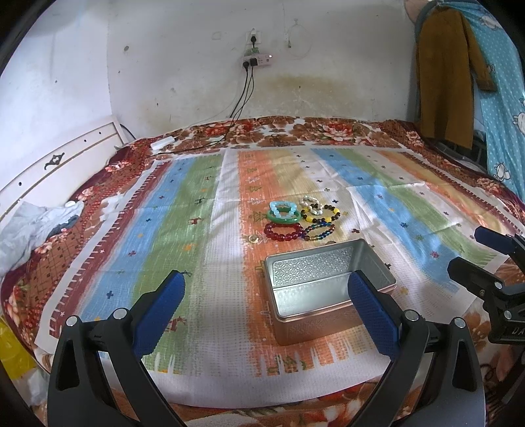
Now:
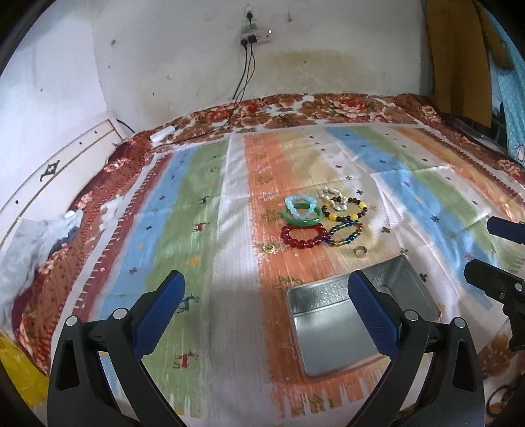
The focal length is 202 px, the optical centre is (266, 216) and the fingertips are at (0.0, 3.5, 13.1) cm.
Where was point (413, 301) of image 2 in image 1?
[377, 282]
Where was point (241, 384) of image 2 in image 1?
[223, 345]
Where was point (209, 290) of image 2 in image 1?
[201, 269]
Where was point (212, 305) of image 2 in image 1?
[202, 281]
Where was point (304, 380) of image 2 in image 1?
[280, 343]
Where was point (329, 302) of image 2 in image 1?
[303, 280]
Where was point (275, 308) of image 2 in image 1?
[256, 284]
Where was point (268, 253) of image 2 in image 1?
[253, 243]
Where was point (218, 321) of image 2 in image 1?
[207, 293]
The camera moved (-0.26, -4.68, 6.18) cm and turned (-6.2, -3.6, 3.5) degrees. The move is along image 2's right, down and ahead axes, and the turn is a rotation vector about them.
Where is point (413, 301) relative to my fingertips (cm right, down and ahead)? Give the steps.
Same point in image 1: (377, 282)
Lens distortion: too large to triangulate
Depth ~ 16.1 cm
Right of the camera ~ 16.0 cm
Down from the camera ~ 9.2 cm
From the fingertips = (right, down, depth) - fingertips = (16.0, 9.2, 16.1) - (0.0, 3.5, 13.1) = (16.0, 5.7, 3.0) cm
Between the fingers? no
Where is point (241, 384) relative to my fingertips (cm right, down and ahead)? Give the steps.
Same point in image 1: (223, 345)
Lens distortion: too large to triangulate
Depth ~ 16.0 cm
Right of the camera ~ -2.6 cm
Down from the camera ~ 18.0 cm
From the fingertips = (right, down, depth) - fingertips = (-2.6, 18.0, 16.0) - (0.0, 3.5, 13.1) = (-2.6, 14.5, 2.9) cm
Between the fingers? no
